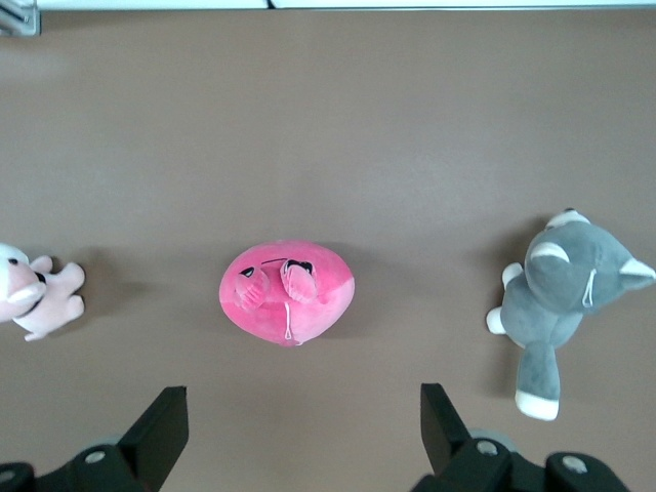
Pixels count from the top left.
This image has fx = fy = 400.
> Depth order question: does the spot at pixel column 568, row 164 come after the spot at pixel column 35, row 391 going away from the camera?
no
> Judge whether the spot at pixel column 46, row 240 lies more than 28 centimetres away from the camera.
yes
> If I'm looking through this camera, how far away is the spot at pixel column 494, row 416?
63.5 centimetres from the camera.
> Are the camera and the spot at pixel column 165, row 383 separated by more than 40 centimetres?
yes
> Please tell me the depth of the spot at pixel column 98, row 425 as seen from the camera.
Maybe 69.6 centimetres.
